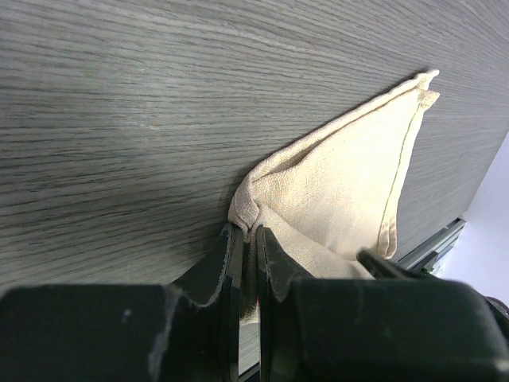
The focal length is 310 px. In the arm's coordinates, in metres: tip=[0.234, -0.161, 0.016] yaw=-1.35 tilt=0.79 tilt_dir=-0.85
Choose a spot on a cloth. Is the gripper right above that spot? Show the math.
Cloth: at (326, 192)
Where the gripper would land: (237, 223)
Offset right in the picture ≈ 0.073 m
Offset up in the picture ≈ -0.010 m (measured in the arm's xy plane; from this camera angle, the point appears above the landing spot)
Picture right, in the arm's axes = (cos(yaw), sin(yaw)) = (cos(-1.35), sin(-1.35)) = (0.219, -0.976)
Picture up, in the arm's axes = (-sin(yaw), cos(yaw)) = (0.976, 0.219)
Move = offset right × picture right + offset up × picture up = 0.073 × (0.219, -0.976) + (-0.010) × (0.976, 0.219) = (0.006, -0.073) m
New position = tip + move = (0.234, -0.161) + (0.006, -0.073) = (0.240, -0.234) m
Distance to move = √(0.006² + (-0.073)²) = 0.073 m
Lined up (within 0.02 m)? 0.073 ≥ 0.02, so no
